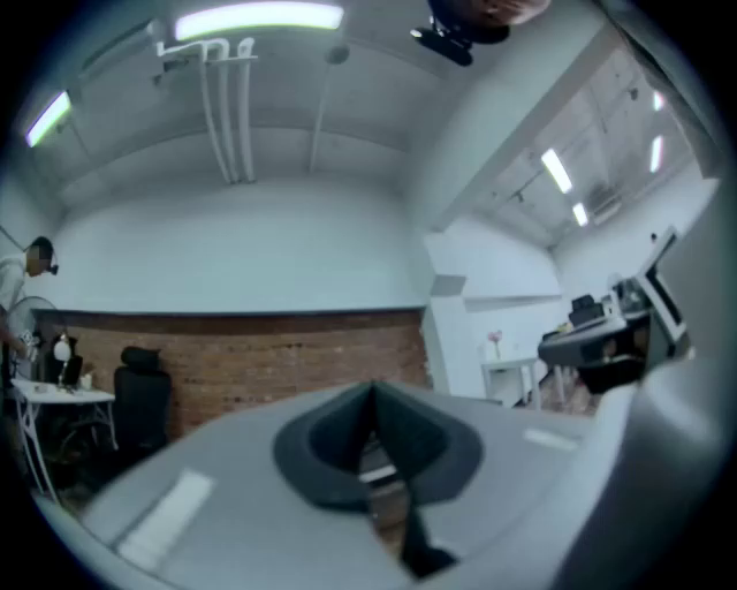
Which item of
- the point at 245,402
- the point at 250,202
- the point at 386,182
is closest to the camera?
the point at 245,402

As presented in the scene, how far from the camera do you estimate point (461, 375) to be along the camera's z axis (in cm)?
125.4

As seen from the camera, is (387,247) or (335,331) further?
(387,247)

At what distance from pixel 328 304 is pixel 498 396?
1.984 metres

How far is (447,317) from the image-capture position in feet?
4.676

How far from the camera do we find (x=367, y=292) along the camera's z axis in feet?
4.350

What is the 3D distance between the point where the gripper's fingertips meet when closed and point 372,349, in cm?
125.4

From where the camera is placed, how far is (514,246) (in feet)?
9.075

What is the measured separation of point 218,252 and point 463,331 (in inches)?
82.90

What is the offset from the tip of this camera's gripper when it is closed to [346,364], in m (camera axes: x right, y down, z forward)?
(-0.183, 0.441, 1.094)

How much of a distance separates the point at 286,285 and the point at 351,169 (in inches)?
66.00

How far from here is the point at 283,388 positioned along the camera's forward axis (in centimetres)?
100.5

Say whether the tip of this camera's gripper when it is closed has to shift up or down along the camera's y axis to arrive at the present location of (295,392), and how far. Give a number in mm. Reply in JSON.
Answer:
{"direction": "down", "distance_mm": 587}

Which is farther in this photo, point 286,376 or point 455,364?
point 455,364

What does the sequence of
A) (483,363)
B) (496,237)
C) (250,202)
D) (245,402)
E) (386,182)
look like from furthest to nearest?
(496,237) > (386,182) > (483,363) > (250,202) > (245,402)

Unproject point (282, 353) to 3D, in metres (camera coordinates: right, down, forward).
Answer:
(-0.602, 0.389, 1.088)

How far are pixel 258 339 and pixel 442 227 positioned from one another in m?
1.874

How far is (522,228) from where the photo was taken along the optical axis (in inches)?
125.63

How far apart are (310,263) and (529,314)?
11.178 ft

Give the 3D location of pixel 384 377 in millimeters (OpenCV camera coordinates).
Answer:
(107, 620, 1256)

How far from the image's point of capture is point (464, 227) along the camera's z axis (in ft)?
7.365

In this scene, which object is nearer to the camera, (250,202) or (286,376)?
(286,376)

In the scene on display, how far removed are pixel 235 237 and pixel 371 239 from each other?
114.7 cm

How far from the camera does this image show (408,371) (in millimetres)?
1334

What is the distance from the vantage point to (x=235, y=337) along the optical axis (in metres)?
1.003

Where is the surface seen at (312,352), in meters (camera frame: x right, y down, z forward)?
(-0.407, 0.391, 1.160)

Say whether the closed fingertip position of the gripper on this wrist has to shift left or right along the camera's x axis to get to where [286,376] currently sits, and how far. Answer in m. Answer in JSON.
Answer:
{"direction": "left", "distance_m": 0.574}
